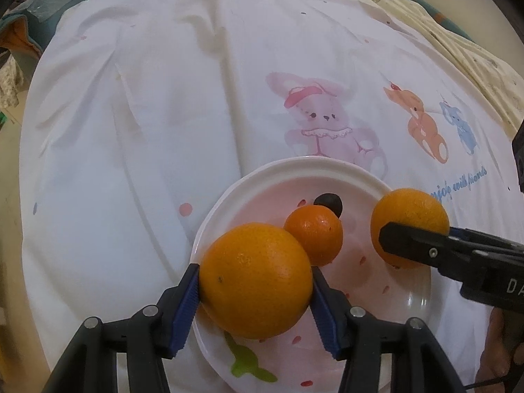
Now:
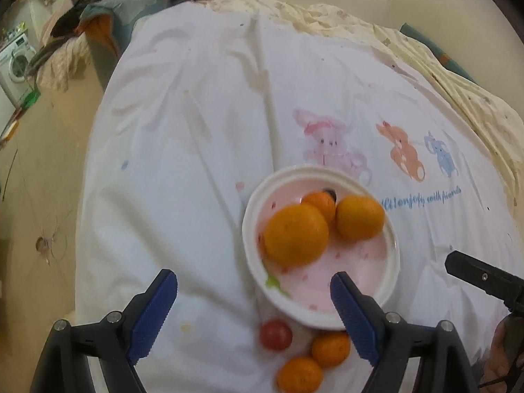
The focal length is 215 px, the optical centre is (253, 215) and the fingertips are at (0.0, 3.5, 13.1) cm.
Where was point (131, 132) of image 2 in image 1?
[45, 152]
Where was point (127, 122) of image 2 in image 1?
[49, 137]
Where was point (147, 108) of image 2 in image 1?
[66, 113]
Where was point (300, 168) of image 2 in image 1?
[280, 165]
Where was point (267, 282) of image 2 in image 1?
[235, 366]
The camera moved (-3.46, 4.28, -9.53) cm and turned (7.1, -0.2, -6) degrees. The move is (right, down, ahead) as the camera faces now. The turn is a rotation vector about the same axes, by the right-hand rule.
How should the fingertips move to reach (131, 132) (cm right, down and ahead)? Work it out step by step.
Same point in image 1: (45, 152)
Lens distortion: too large to triangulate
Depth ≈ 22.5 cm
Right of the camera ≈ -15.5 cm
Down from the camera ≈ -10.6 cm
From the fingertips = (right, down, depth) - fingertips = (-15.5, -10.6, 22.5) - (0.0, 3.5, 13.1) = (-15.5, -14.1, 9.4) cm
Would closing now pinch that exact spot? no
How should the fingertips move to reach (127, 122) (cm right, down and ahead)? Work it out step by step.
Same point in image 1: (49, 137)
Lens distortion: too large to triangulate
Depth ≈ 24.0 cm
Right of the camera ≈ -17.5 cm
Down from the camera ≈ -12.9 cm
From the fingertips = (right, down, depth) - fingertips = (-17.5, -12.9, 24.0) - (0.0, 3.5, 13.1) = (-17.5, -16.4, 10.9) cm
Would closing now pinch that exact spot? no
